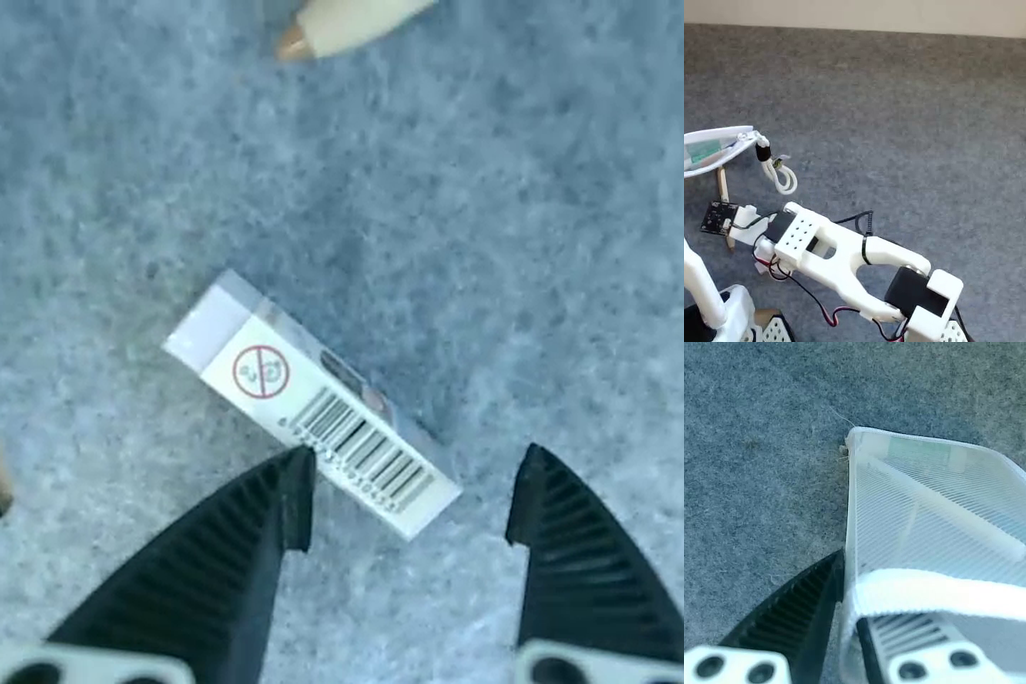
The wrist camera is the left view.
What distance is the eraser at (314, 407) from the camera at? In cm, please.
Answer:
11.5
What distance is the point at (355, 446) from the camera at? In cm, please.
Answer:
11.7
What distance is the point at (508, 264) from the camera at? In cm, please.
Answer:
11.8
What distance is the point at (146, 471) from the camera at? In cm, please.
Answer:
13.0
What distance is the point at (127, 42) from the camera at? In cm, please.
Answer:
10.8
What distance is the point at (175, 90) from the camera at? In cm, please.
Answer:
11.0
